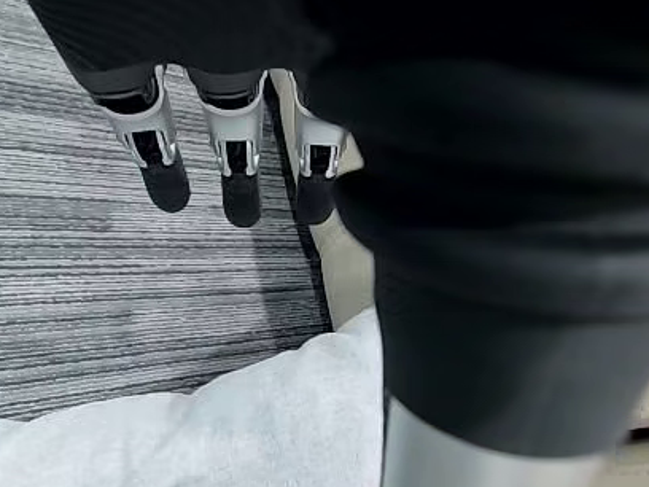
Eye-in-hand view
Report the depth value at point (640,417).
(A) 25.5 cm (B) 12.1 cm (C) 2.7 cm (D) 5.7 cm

A

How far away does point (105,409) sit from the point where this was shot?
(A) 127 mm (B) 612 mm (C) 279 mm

C

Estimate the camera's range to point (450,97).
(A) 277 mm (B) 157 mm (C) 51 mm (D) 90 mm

C

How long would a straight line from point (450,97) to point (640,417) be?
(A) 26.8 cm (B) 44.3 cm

A

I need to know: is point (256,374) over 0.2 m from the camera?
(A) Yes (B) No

A

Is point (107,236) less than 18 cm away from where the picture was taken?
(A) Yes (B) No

B

